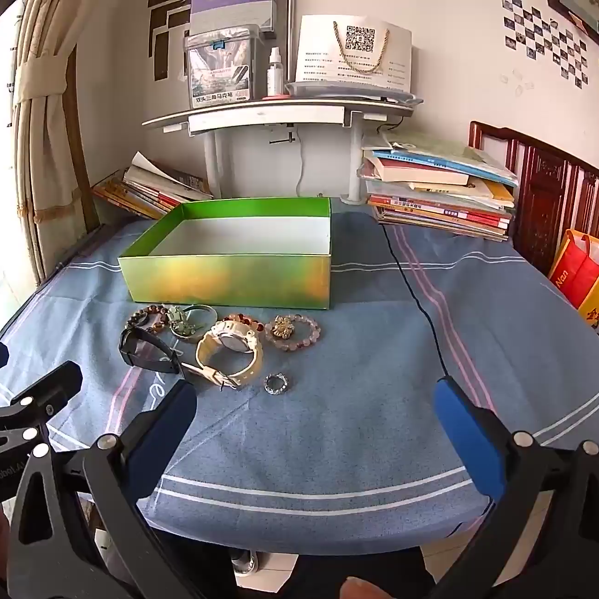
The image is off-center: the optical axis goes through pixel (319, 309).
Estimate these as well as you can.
- Tell me the coordinates of the cream watch in the camera's frame of reference, where the axes are x forward, y left, z up, in m.
= (0.259, 0.077, -0.034)
- Please provide the camera-relative position of the jewelry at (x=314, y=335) as an (x, y, z) triple in m, using the convention x forward, y left, z up.
= (0.302, 0.002, -0.038)
